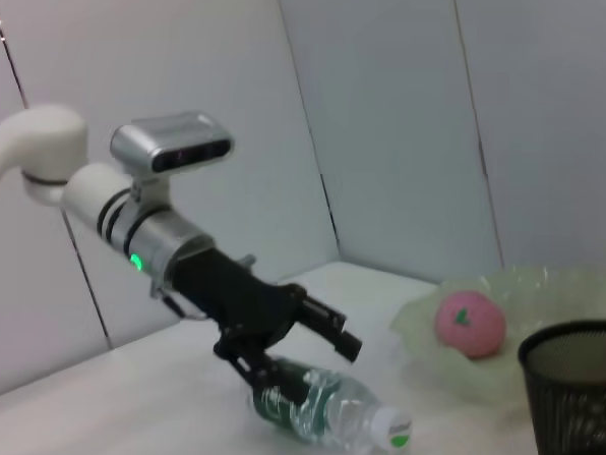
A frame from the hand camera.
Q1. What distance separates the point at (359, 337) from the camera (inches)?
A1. 28.6 in

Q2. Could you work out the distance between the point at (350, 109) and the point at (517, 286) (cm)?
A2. 36.1 cm

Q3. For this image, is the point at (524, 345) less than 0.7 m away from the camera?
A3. Yes

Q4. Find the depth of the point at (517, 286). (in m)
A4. 0.647 m

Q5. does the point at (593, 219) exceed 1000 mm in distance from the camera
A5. No

